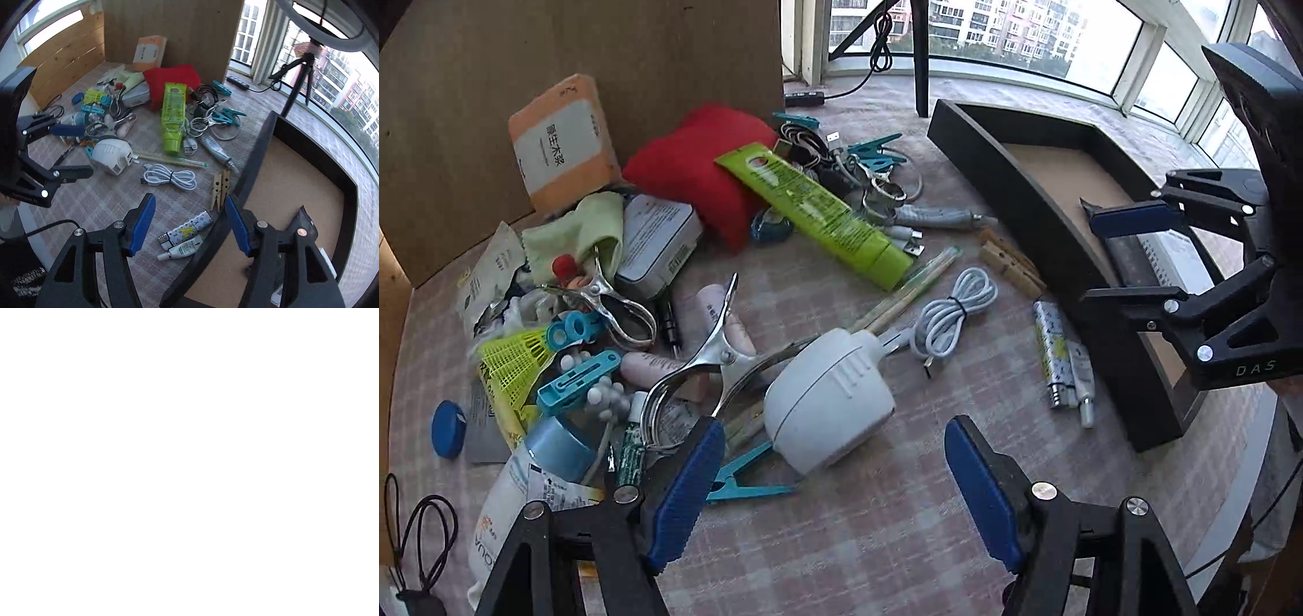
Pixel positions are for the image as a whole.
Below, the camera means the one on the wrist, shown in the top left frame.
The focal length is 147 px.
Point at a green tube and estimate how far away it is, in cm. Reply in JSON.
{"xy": [174, 116], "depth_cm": 25.5}
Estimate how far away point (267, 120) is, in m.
0.234
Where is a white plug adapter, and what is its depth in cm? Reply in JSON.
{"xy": [111, 157], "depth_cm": 19.5}
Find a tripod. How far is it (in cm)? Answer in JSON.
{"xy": [298, 78], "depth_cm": 22.2}
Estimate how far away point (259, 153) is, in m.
0.188
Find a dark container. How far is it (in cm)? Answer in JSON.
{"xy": [258, 152], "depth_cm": 19.1}
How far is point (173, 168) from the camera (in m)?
0.241
